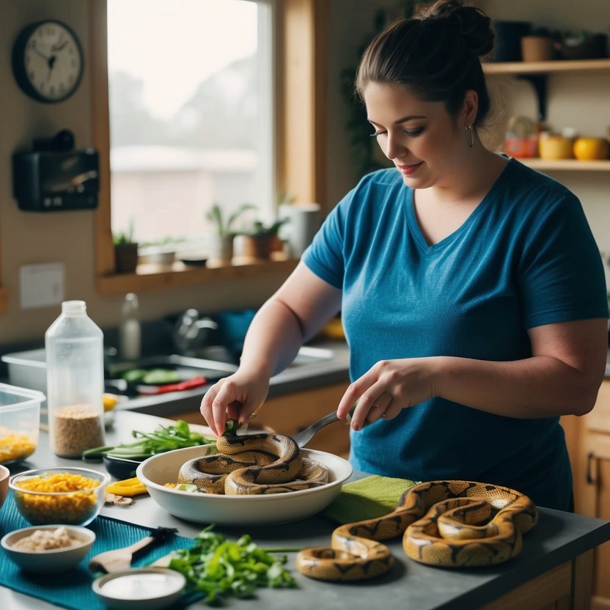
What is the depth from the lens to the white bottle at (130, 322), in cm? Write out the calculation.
Edges: (131, 292), (129, 360)
True size across the line of sight ≈ 20.9 cm
Apparent size = √((131 − 129)² + (360 − 292)²) = 68 px
Focal length ≈ 1010 px
Distance from the camera = focal length × true size / apparent size = 1010 × 20.9 / 68 = 310.4 cm
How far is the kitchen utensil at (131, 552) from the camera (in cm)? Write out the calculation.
Edges: (90, 570), (176, 532)
True size across the line of sight ≈ 12.9 cm
Apparent size = √((176 − 90)² + (570 − 532)²) = 94 px
Distance from the camera = focal length × true size / apparent size = 1010 × 12.9 / 94 = 138.6 cm
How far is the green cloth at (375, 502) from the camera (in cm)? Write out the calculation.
Edges: (333, 502), (416, 484)
True size across the line of sight ≈ 13.8 cm
Apparent size = √((416 − 333)² + (502 − 484)²) = 85 px
Distance from the camera = focal length × true size / apparent size = 1010 × 13.8 / 85 = 164.0 cm
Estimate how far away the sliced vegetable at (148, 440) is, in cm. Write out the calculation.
Edges: (84, 459), (200, 433)
True size across the line of sight ≈ 22.8 cm
Apparent size = √((200 − 84)² + (459 − 433)²) = 119 px
Distance from the camera = focal length × true size / apparent size = 1010 × 22.8 / 119 = 193.5 cm
